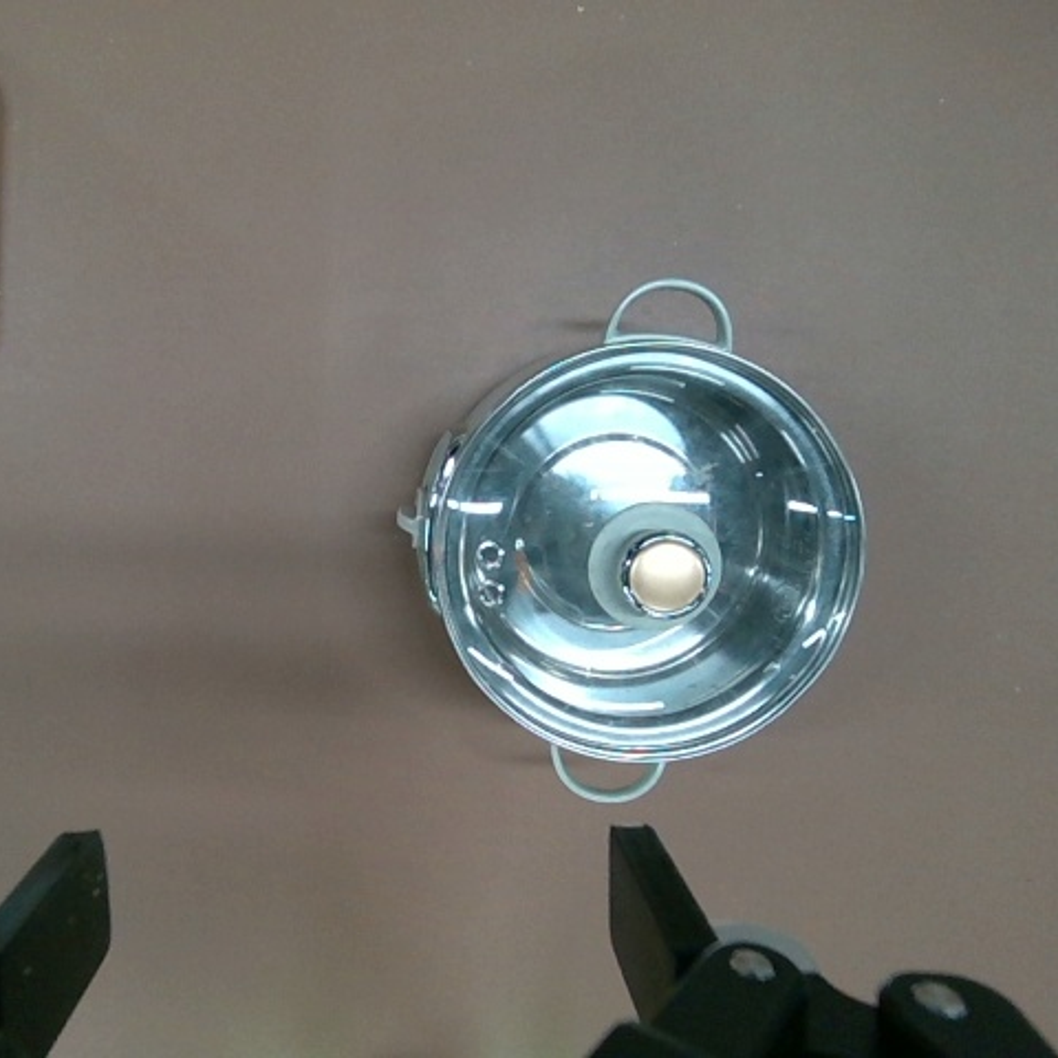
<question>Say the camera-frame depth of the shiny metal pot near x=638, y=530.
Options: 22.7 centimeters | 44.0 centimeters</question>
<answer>44.0 centimeters</answer>
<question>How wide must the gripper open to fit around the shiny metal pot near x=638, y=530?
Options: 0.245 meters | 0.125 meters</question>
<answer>0.245 meters</answer>
